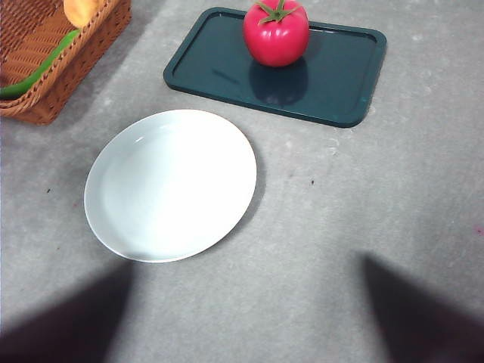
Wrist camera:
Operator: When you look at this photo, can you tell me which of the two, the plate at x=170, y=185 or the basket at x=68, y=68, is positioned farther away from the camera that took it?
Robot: the basket
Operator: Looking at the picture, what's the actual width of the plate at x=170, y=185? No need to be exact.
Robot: about 18 centimeters
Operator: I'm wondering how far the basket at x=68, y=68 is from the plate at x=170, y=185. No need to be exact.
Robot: about 22 centimeters
